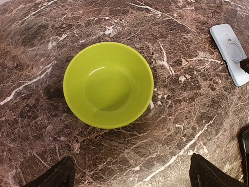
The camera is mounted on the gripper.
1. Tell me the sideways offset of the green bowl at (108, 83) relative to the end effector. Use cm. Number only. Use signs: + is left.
+3.4
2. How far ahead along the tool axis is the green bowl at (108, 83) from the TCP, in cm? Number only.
13.2
